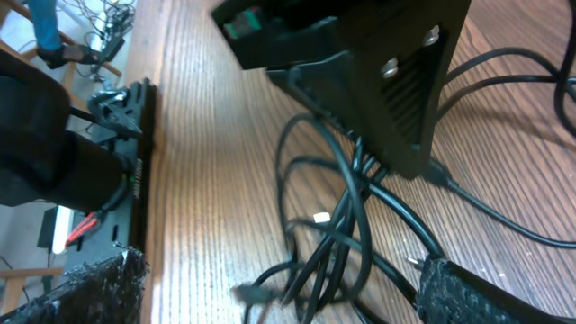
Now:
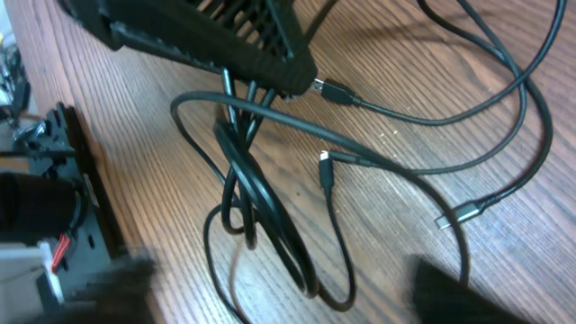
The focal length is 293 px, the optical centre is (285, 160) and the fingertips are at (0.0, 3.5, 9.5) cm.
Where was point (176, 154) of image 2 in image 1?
[236, 179]
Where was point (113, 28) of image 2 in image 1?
[284, 71]
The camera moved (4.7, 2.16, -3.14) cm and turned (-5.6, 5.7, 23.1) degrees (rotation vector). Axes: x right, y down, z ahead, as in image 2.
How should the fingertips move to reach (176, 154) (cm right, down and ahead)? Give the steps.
Match in image 1: (236, 179)
Lens distortion: small
Corrected for the turn = (236, 179) rotated by (5.6, -5.7, -23.1) degrees = (212, 175)
Parallax in x = 212 - 176 = 36 px
Pixels from centre = 212 - 285 = -73 px
Depth = (focal length * move right - pixels from centre * move ahead) / parallax = (293 * 4.7 - (-73) * (-3.14)) / 36 = (1377.1 - 229.22) / 36 = 1147.88 / 36 = 31.9 cm
Right of the camera = (x - centre x) * depth / focal length = (176 - 285) * 31.9 / 293 = -11.9 cm
Down from the camera = (y - centre y) * depth / focal length = (154 - 160) * 31.9 / 293 = -0.7 cm
Offset = (right, down, depth) - fingertips = (-11.9, -0.7, 31.9) - (0.0, 3.5, 9.5) = (-11.9, -4.2, 22.4) cm
Between the fingers? no
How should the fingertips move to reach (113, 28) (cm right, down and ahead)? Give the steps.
Match in image 1: (284, 71)
Lens distortion: small
Corrected for the turn = (284, 71) rotated by (5.6, -5.7, -23.1) degrees = (213, 52)
Parallax in x = 213 - 113 = 100 px
Pixels from centre = 213 - 285 = -72 px
Depth = (focal length * move right - pixels from centre * move ahead) / parallax = (293 * 4.7 - (-72) * (-3.14)) / 100 = (1377.1 - 226.08) / 100 = 1151.02 / 100 = 11.5 cm
Right of the camera = (x - centre x) * depth / focal length = (113 - 285) * 11.5 / 293 = -6.8 cm
Down from the camera = (y - centre y) * depth / focal length = (28 - 160) * 11.5 / 293 = -5.2 cm
Offset = (right, down, depth) - fingertips = (-6.8, -5.2, 11.5) - (0.0, 3.5, 9.5) = (-6.8, -8.7, 2.0) cm
Between the fingers? no
